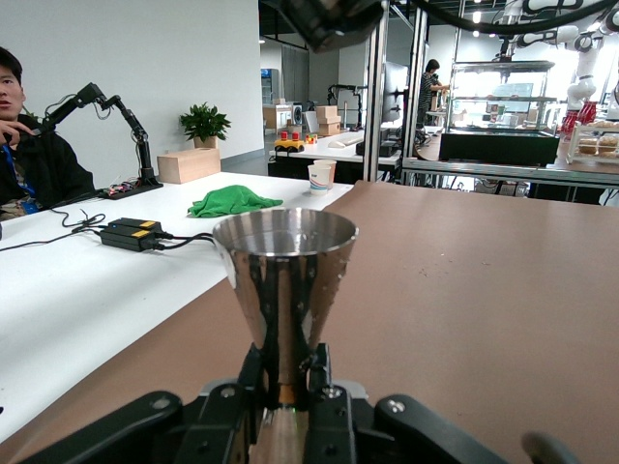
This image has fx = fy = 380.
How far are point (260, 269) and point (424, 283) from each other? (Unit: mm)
Around 538 millimeters
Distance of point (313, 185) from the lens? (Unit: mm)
Around 1168 millimeters
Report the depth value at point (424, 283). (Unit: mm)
Around 601 millimeters
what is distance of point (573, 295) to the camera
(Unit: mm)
Around 567 millimeters
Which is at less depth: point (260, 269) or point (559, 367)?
Point (260, 269)
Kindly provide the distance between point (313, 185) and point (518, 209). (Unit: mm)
Around 582 millimeters
